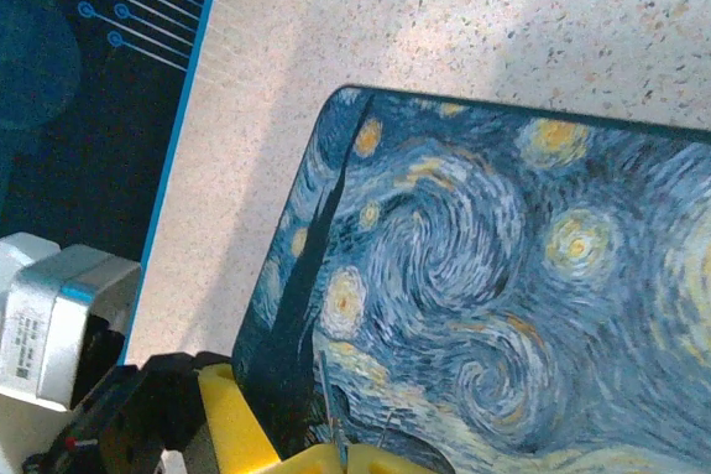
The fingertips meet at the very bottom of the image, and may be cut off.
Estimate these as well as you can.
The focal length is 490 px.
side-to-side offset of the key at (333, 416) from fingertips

0.4 cm to the left.

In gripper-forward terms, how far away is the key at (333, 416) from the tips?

Around 4.8 cm.

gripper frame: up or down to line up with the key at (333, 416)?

Down.

